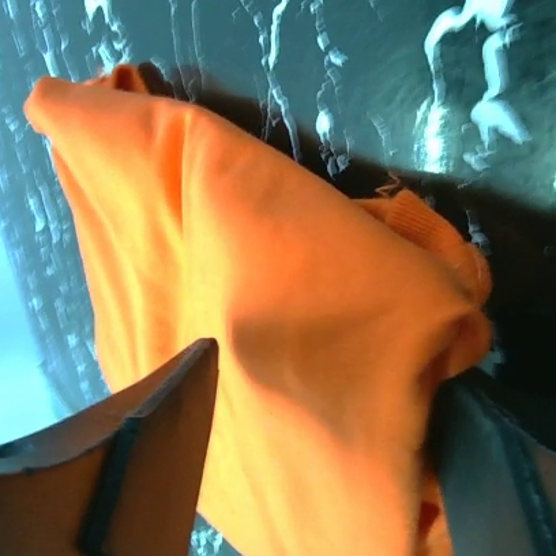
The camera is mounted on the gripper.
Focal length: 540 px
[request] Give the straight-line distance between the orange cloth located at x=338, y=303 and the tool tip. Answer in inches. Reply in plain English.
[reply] The orange cloth is 0.9 inches away.
